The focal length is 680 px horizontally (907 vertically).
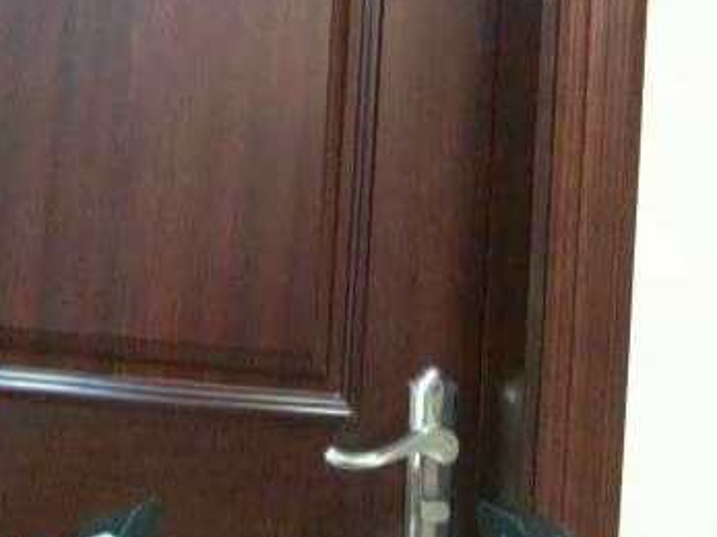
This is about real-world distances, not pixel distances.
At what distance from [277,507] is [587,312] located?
0.282m

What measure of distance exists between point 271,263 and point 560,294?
238 mm

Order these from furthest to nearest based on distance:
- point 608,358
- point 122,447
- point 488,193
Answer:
point 488,193 → point 122,447 → point 608,358

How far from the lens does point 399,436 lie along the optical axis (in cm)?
59.9

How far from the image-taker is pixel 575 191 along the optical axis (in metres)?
0.523

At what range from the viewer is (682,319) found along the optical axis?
21.54 inches

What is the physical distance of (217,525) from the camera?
573mm

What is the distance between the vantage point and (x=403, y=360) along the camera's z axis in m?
0.601

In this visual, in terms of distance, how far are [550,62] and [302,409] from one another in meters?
0.293

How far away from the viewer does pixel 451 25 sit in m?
0.614

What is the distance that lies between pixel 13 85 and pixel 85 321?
16.6cm

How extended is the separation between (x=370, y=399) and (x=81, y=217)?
281mm

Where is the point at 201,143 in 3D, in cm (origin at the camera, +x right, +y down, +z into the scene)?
(-13.9, -8.3, 58.2)

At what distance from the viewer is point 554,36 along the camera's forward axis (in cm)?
53.3

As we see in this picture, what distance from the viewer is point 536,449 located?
51.8cm

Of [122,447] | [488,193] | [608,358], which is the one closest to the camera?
[608,358]

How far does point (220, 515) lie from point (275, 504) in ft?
0.162

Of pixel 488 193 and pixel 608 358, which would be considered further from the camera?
pixel 488 193

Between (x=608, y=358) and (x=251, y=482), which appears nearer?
(x=608, y=358)

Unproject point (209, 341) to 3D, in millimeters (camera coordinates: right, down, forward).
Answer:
(-131, 48, 578)

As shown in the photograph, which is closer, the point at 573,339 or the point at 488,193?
the point at 573,339

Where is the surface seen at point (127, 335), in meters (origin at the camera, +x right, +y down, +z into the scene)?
(-0.203, 0.044, 0.567)

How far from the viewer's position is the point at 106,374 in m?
0.563
